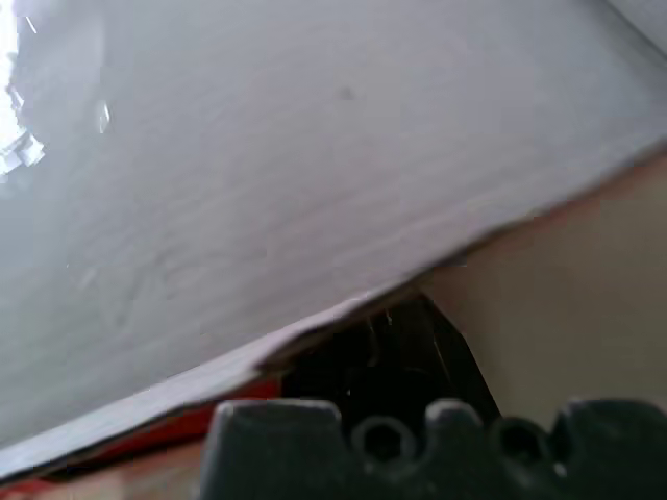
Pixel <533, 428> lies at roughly 5.1cm from the camera.
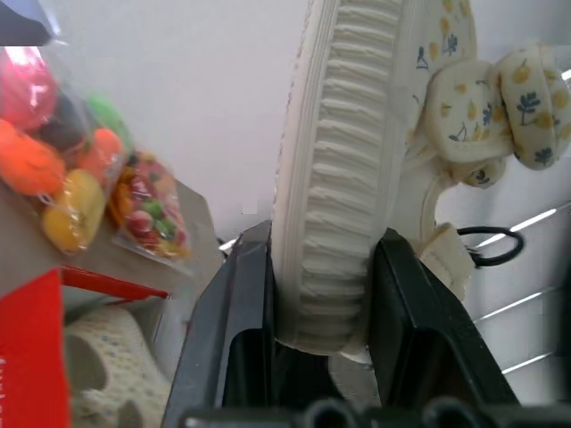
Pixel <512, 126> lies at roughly 13.2cm from the camera.
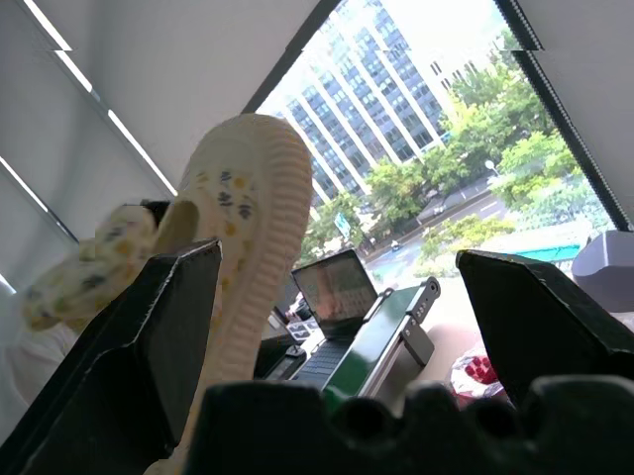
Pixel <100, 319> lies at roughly 6.5cm from the camera.
